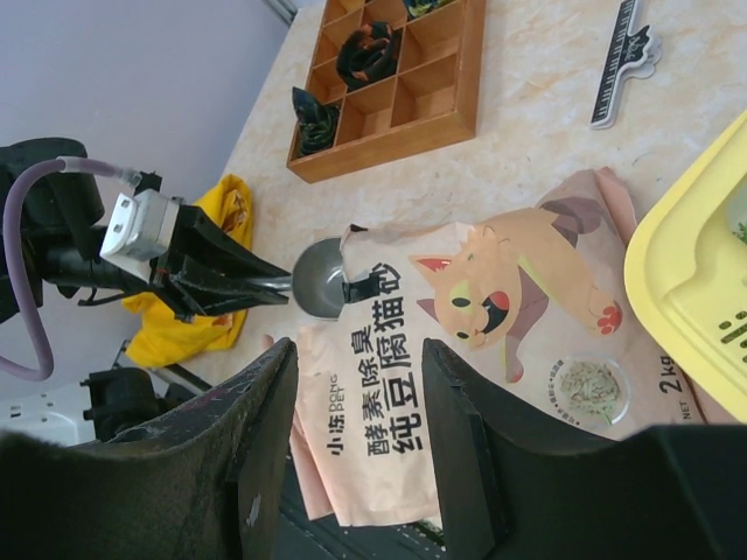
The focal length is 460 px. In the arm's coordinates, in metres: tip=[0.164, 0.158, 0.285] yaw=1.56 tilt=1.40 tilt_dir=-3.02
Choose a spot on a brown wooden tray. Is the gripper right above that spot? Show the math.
Brown wooden tray: at (437, 117)
Spot straight below the gripper: (571, 446)
Error right in the picture ≈ -0.062 m
Error up in the picture ≈ 0.337 m
Picture right, in the arm's axes = (cos(yaw), sin(yaw)) = (cos(1.56), sin(1.56)) = (0.011, 1.000)
Picture up, in the arm's axes = (-sin(yaw), cos(yaw)) = (-1.000, 0.011)
Move = error right · picture right + error up · picture up = -0.062 · (0.011, 1.000) + 0.337 · (-1.000, 0.011) = (-0.338, -0.058) m
Target = tip + move = (0.164, 0.158) + (-0.338, -0.058) = (-0.174, 0.100) m
Distance to move = √((-0.338)² + (-0.058)²) = 0.343 m
Lined up (within 0.02 m)? 0.343 ≥ 0.02, so no
